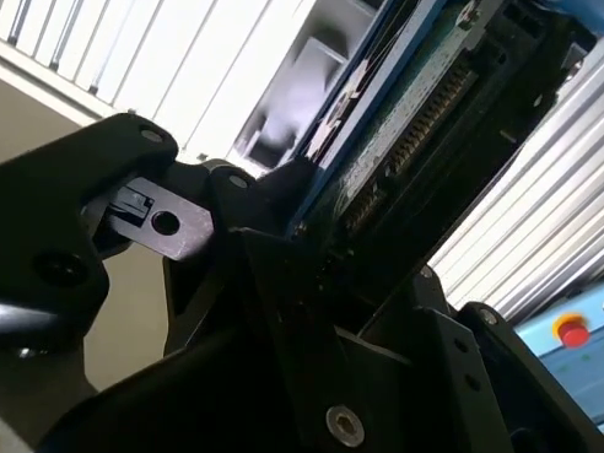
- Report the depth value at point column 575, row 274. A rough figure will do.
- 545 millimetres
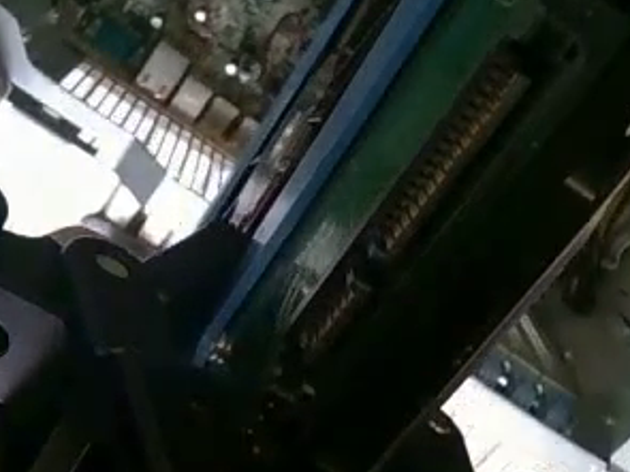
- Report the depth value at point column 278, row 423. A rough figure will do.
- 105 millimetres
